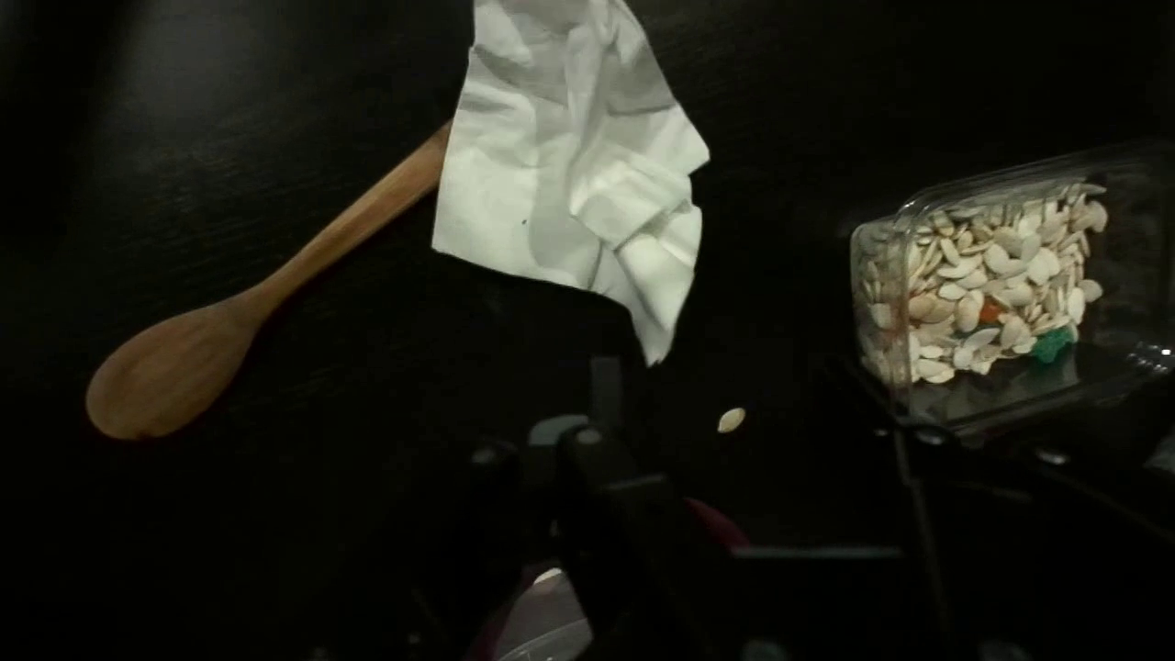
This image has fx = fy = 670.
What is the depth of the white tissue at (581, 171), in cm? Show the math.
Physical span ≈ 12.7 cm
Opposite edges: (448, 146), (691, 192)
Apparent span = √((691 - 448)² + (192 - 146)²) = 247 px
Distance = focal length × physical span / apparent span = 670 × 12.7 / 247 = 34.4 cm
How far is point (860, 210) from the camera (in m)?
0.392
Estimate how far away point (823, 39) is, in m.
0.364
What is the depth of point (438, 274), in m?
0.348
